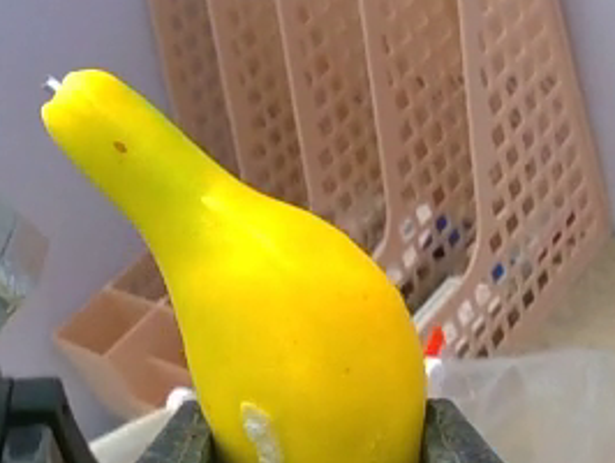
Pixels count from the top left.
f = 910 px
Range to point column 519, row 63?
(A) 0.601 m (B) 0.138 m (C) 0.288 m
=> A
Measure how far point column 551, row 38 and point column 188, row 147 are from each other.
(A) 0.184 m (B) 0.538 m (C) 0.315 m (D) 0.922 m
=> B
Looking from the camera, how much further away is point column 551, row 38 than point column 230, row 445?
(A) 1.062 m (B) 2.266 m (C) 0.498 m
=> C
is point column 606, row 33 further away than 0.3 m from cam
(A) Yes (B) No
=> A
Point column 419, row 103: more than 1 m from the lens or not?
(A) No (B) Yes
=> A
What's the distance to point column 188, row 147 from the camera position?
(A) 0.272 m (B) 0.127 m
=> B
Is the camera more than 0.4 m away from point column 15, row 334?
(A) No (B) Yes
=> B
I need the actual distance from point column 15, row 334 to point column 606, row 33, not the on-screen one.
(A) 0.505 m (B) 0.812 m
=> A
